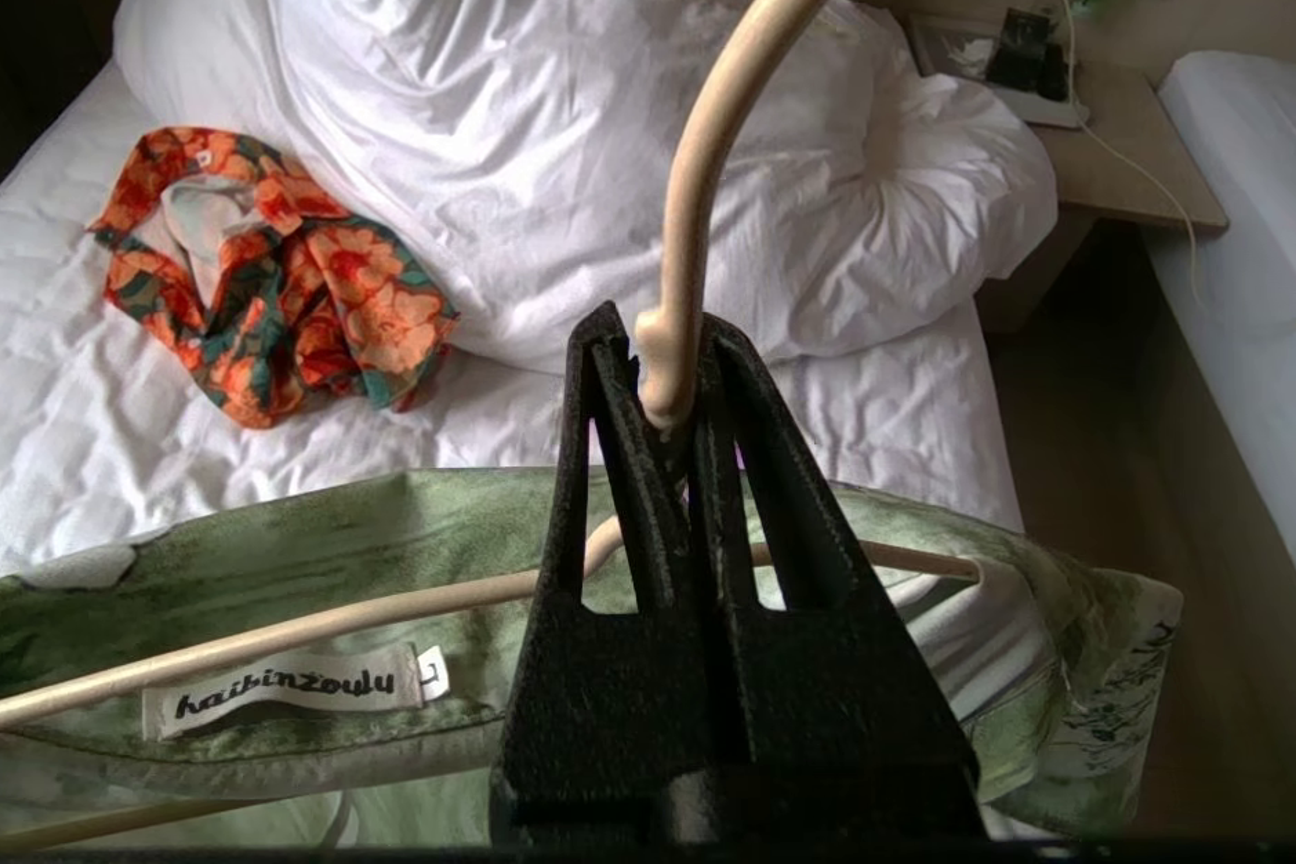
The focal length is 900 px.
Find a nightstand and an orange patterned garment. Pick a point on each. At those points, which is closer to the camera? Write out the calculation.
Nightstand: at (1106, 189), depth ~ 141.3 cm
Orange patterned garment: at (326, 316), depth ~ 85.1 cm
Comparison: 85.1 < 141.3
Answer: orange patterned garment
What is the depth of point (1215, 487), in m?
1.48
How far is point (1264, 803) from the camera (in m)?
1.32
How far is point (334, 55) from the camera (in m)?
0.88
